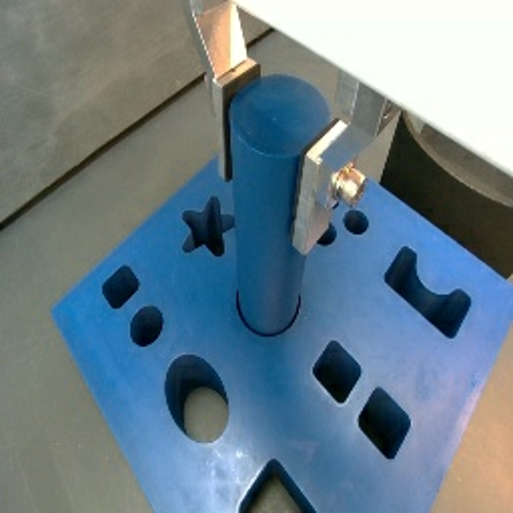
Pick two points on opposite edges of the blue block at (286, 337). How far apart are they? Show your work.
Physical size ≈ 27.7 cm
Edges: (65, 337), (501, 337)
Size in pixels = 501 − 65 = 436 px
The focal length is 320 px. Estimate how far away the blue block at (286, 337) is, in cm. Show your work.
Distance from the camera = focal length × physical size / size in pixels = 320 × 27.7 / 436 = 20.3 cm
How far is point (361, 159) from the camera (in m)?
0.33
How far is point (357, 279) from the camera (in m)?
0.21
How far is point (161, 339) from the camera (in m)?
0.20
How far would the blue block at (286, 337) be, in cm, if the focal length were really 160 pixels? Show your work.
Distance from the camera = focal length × physical size / size in pixels = 160 × 27.7 / 436 = 10.2 cm
